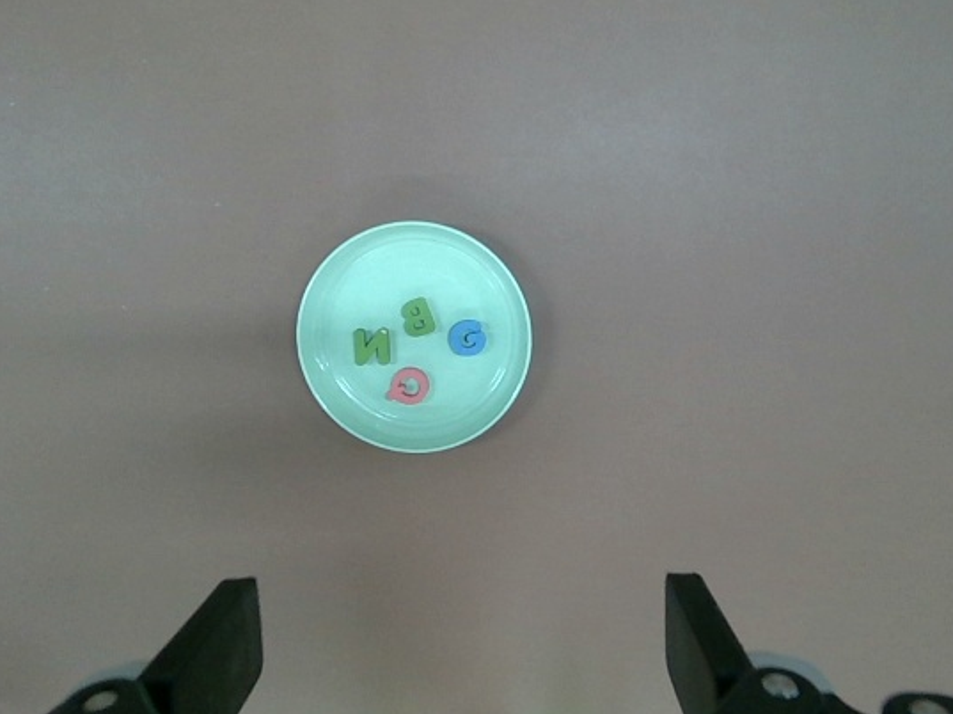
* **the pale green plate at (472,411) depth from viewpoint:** 60.4 cm
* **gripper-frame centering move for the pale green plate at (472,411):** left: 1.6 cm; down: 5.6 cm
